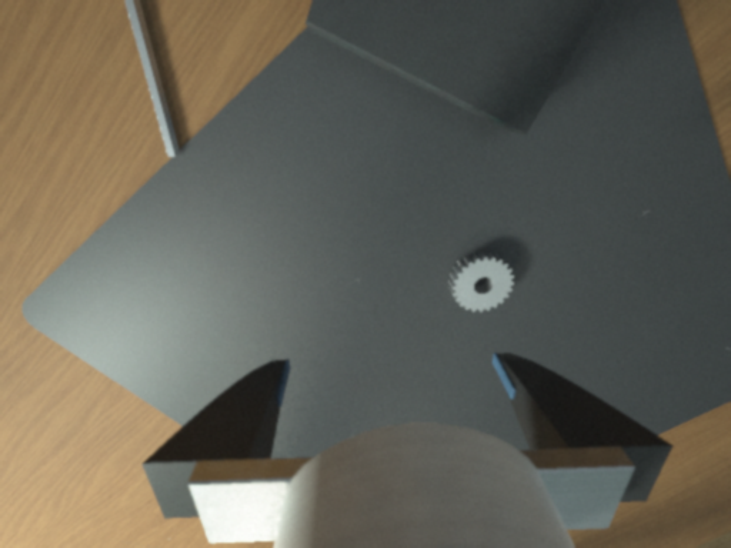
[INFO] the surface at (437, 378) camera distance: 235 mm.
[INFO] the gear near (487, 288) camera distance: 200 mm.
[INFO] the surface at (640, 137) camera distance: 173 mm.
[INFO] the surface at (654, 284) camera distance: 211 mm.
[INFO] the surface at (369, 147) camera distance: 169 mm.
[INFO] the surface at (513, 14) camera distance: 132 mm.
